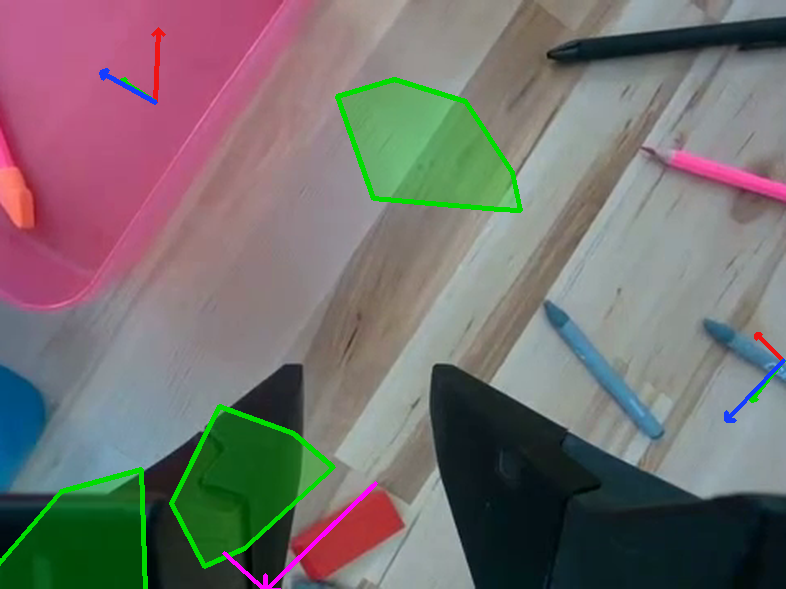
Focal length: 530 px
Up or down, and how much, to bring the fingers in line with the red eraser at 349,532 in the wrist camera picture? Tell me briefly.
Roughly 12.7 cm down.

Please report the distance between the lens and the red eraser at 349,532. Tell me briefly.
Estimated at 24.1 cm.

